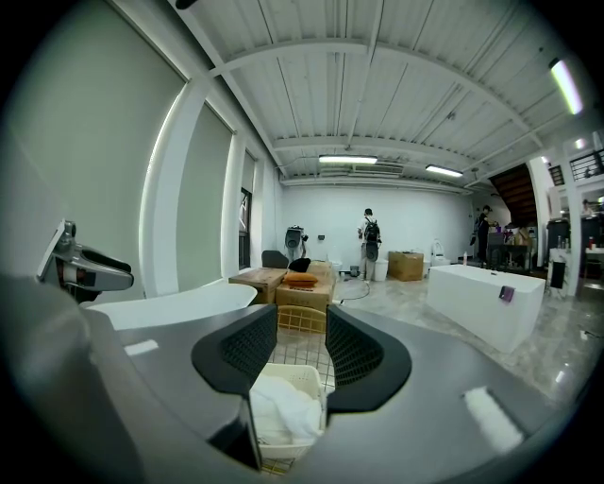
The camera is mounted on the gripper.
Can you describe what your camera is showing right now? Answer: I'm looking through a wide, round lens into a bright room with white walls, a beamed white ceiling and a shiny floor. My gripper is in the foreground above a wire basket with a pale bin holding something white. Further back there are cardboard boxes, a large white block-like piece and a couple of people.
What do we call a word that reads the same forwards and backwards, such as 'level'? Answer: A word like that is called a palindrome.
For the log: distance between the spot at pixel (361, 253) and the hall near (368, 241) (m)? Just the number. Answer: 0.37
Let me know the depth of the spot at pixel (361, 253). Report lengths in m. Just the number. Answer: 3.17
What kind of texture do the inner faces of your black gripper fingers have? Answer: A fine, dotted grid texture
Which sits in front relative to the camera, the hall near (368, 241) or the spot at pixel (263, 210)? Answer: spot at pixel (263, 210)
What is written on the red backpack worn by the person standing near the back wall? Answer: The backpack on that person looks dark rather than red, and I can't make out any writing on it.
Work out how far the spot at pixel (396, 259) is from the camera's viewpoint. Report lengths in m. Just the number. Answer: 3.08
